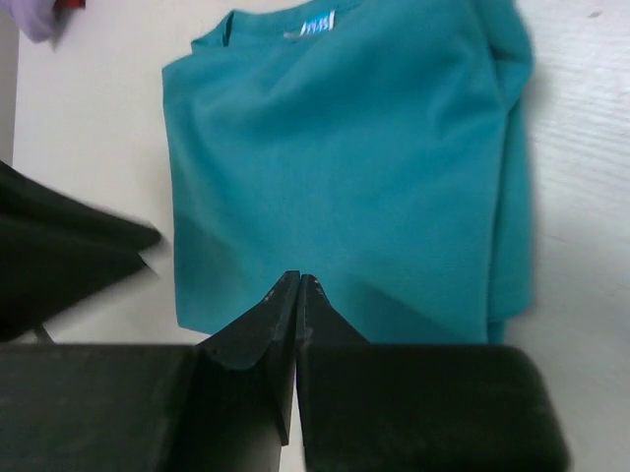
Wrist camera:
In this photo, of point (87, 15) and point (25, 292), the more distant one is point (87, 15).
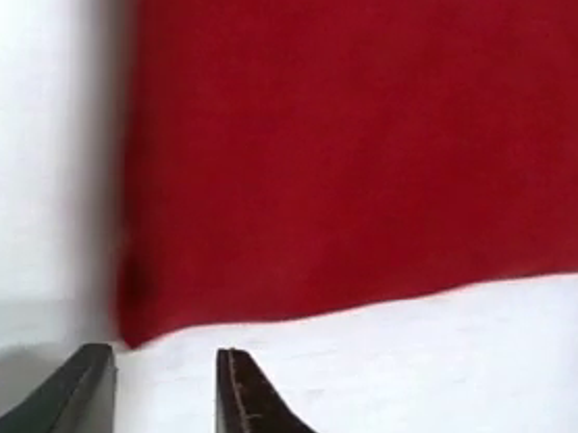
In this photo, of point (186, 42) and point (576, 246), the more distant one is point (576, 246).
